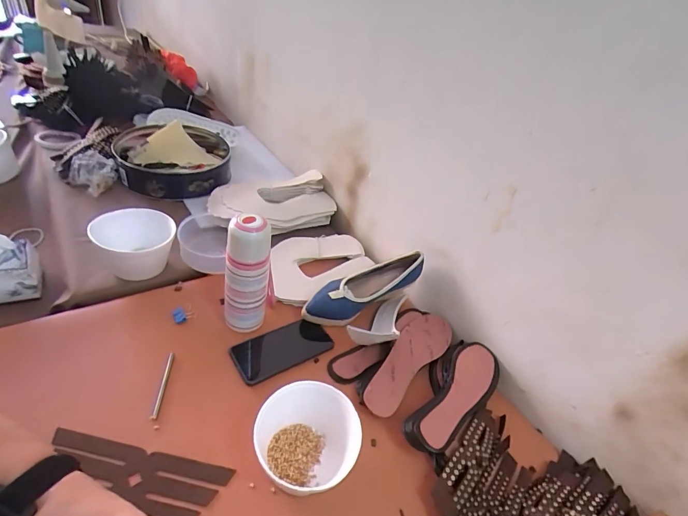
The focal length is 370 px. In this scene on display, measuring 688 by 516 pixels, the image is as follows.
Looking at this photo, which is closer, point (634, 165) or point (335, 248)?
point (634, 165)

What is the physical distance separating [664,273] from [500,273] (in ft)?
0.679

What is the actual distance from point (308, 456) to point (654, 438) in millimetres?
442

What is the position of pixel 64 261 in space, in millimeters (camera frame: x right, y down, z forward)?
(-488, 6, 652)

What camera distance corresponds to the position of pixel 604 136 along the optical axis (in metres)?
0.430

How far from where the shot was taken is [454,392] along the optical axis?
1.840 ft

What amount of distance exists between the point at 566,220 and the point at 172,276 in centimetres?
64.6

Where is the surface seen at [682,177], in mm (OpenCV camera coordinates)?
(352, -84, 389)

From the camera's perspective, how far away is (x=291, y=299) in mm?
687

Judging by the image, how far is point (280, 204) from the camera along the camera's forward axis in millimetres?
841

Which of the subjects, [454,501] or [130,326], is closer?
[454,501]

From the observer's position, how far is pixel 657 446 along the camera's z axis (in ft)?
1.553

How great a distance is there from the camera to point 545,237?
1.761ft

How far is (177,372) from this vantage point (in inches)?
21.74

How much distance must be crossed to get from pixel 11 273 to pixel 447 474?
72.4 centimetres

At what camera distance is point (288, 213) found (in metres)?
0.826

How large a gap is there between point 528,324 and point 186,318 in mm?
545

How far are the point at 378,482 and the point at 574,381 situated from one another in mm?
311

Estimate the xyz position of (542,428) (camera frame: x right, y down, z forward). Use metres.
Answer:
(0.314, 0.270, 0.592)

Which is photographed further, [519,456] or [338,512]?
[519,456]

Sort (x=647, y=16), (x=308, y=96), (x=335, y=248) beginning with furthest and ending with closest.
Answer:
(x=308, y=96) → (x=335, y=248) → (x=647, y=16)

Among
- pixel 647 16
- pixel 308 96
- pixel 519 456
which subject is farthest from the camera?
pixel 308 96

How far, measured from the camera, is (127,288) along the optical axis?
2.087 ft
